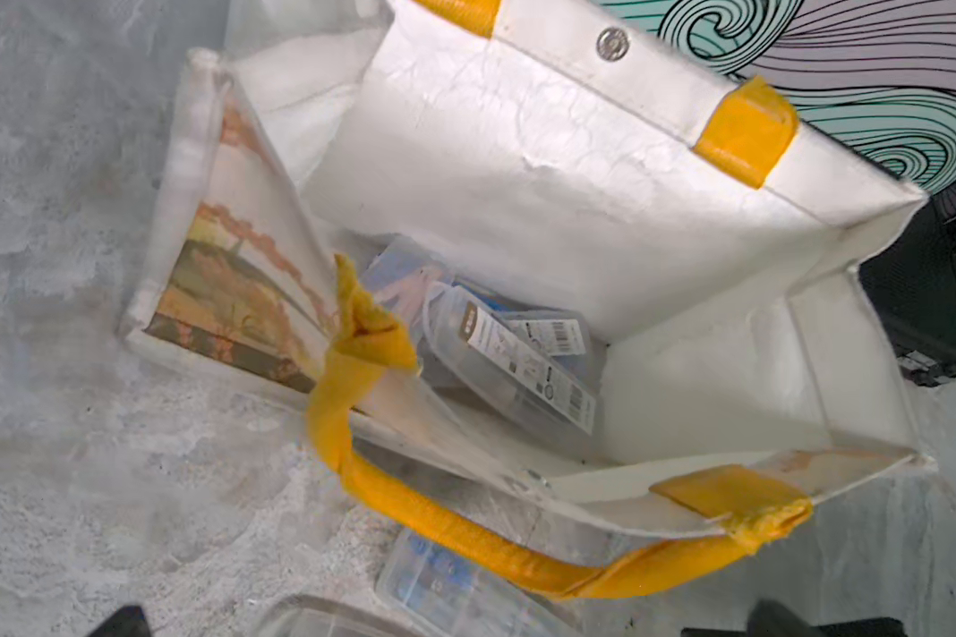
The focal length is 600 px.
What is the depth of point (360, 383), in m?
0.184
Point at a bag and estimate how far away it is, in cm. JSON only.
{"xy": [421, 98], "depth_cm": 27.4}
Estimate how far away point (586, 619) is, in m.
0.370
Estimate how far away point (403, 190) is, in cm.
33.2
